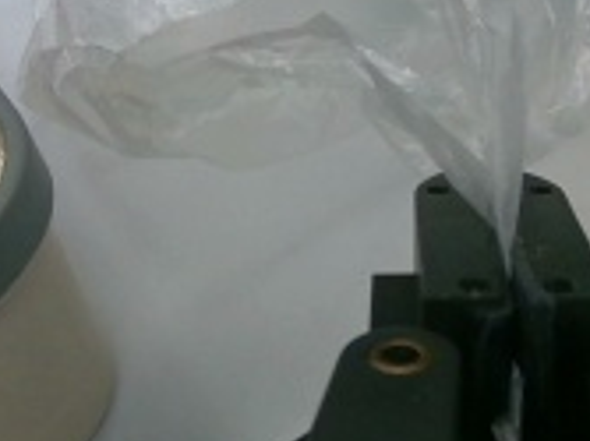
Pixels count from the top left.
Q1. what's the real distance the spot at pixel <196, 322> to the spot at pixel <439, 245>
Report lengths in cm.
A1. 15.7 cm.

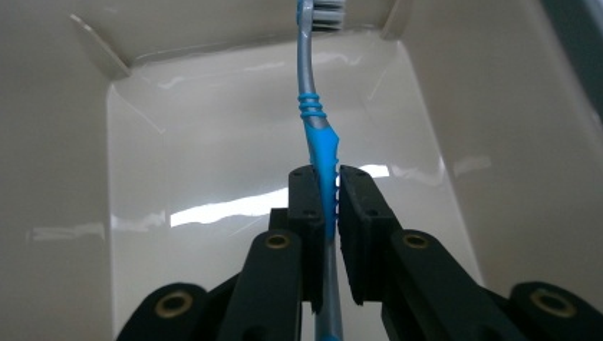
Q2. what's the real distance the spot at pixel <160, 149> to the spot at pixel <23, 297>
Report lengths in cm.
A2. 8.2 cm.

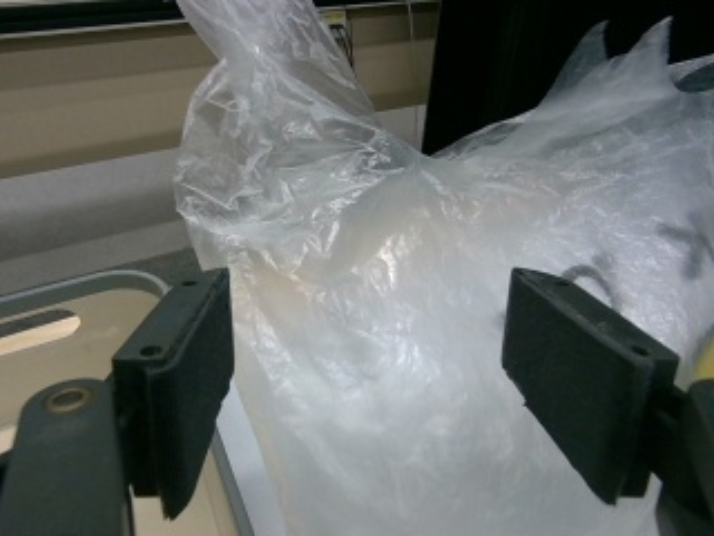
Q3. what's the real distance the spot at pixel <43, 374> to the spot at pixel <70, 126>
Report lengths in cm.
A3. 133.9 cm.

